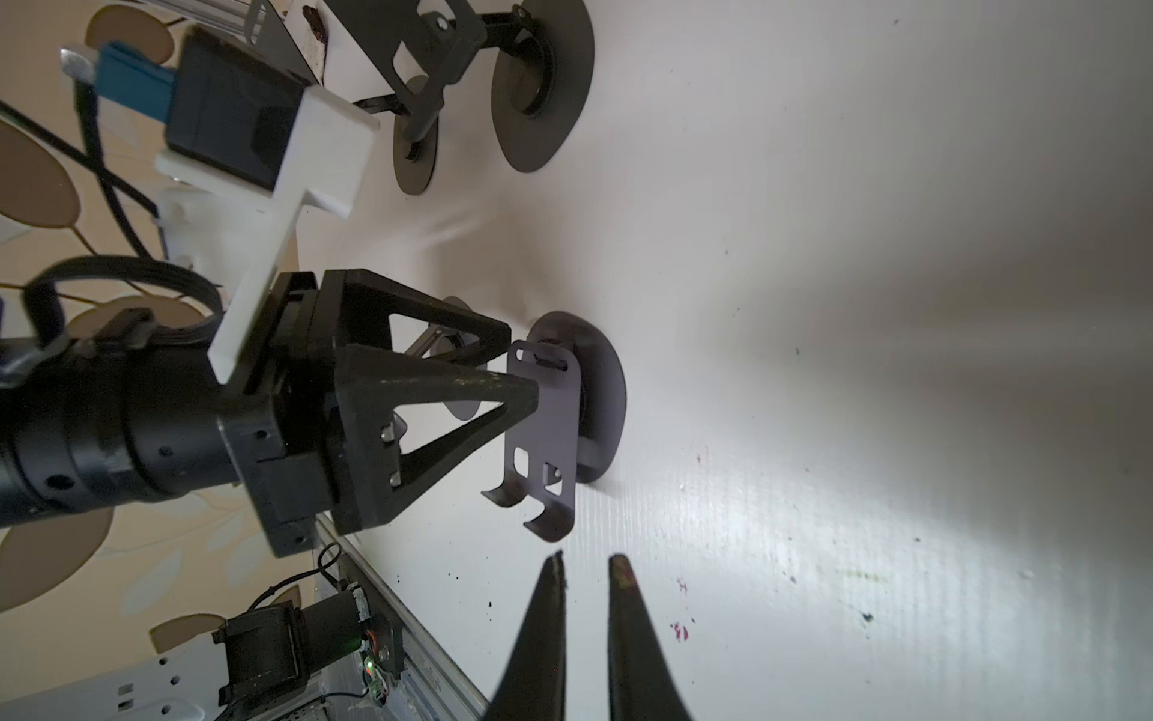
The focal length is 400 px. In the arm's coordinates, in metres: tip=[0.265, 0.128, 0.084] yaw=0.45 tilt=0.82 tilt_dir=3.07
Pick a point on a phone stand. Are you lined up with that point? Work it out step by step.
Phone stand: at (542, 426)
Spot straight below the gripper: (736, 480)
Gap right in the picture ≈ -0.094 m
Gap up in the picture ≈ 0.005 m
Picture right, in the arm's axes = (cos(yaw), sin(yaw)) = (cos(0.45), sin(0.45)) = (0.900, 0.435)
Picture up, in the arm's axes = (-sin(yaw), cos(yaw)) = (-0.435, 0.900)
Move = gap right × picture right + gap up × picture up = -0.094 × (0.900, 0.435) + 0.005 × (-0.435, 0.900) = (-0.087, -0.036) m
New position = tip + move = (0.265, 0.128) + (-0.087, -0.036) = (0.178, 0.092) m
Length of the move = √((-0.087)² + (-0.036)²) = 0.094 m
Lined up (within 0.02 m)? 0.094 ≥ 0.02, so no
